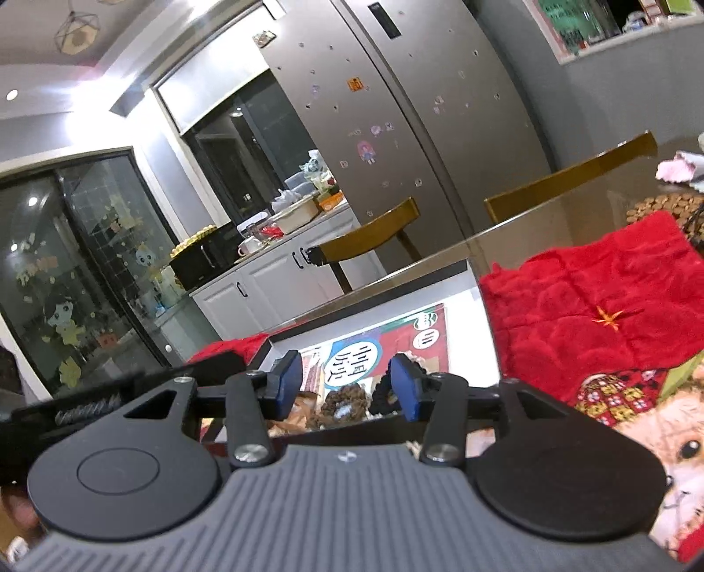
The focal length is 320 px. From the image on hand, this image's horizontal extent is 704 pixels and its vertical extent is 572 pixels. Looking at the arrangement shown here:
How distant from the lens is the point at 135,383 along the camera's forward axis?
192 mm

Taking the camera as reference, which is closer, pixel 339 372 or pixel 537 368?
pixel 537 368

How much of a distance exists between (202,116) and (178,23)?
2.566ft

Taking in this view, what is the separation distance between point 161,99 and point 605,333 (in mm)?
2913

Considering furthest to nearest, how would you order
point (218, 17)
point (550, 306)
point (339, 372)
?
1. point (218, 17)
2. point (339, 372)
3. point (550, 306)

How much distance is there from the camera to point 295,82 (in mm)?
1233

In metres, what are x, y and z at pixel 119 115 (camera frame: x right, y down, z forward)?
(-1.945, -1.389, 2.017)

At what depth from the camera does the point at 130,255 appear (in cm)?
191.3

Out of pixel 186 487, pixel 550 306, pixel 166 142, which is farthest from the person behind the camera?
pixel 166 142

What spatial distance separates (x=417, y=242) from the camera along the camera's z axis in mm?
1437

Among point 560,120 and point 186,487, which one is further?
point 560,120

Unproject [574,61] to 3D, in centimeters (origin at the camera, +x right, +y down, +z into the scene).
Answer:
(74.7, -72.0, 70.7)

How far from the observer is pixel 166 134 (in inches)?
83.05

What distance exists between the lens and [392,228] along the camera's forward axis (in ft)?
3.67

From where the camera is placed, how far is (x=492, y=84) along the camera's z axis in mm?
1130

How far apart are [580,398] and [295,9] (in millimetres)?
1634

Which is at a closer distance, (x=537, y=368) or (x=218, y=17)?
(x=537, y=368)

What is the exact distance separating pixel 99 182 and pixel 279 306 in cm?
162.6

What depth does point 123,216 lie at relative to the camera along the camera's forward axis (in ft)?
6.40

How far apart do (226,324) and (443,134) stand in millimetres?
1850

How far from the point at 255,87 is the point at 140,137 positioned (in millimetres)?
1093

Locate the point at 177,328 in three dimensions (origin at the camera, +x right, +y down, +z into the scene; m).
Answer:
(-1.254, 0.355, 2.156)

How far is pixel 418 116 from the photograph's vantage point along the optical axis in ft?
4.07
